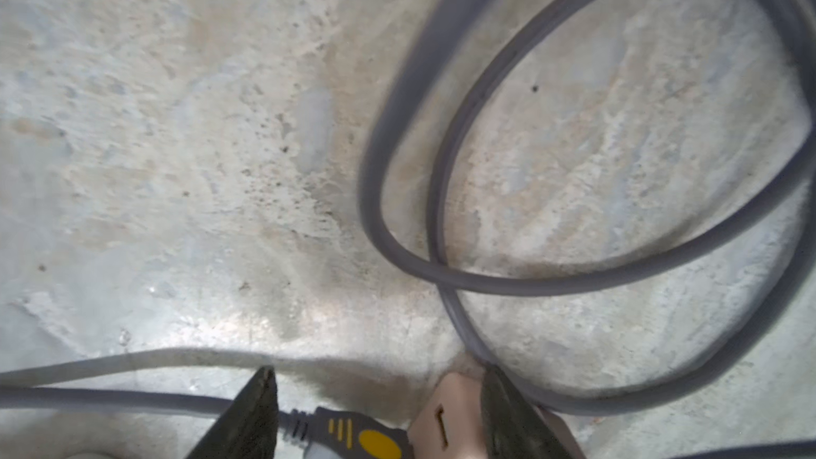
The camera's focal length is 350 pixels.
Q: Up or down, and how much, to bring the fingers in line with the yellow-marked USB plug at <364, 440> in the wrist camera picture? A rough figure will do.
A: down 2cm
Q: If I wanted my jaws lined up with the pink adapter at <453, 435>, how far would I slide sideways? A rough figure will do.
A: right 2cm
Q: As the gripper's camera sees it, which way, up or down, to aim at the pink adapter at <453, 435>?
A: down
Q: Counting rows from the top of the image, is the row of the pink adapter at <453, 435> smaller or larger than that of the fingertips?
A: larger
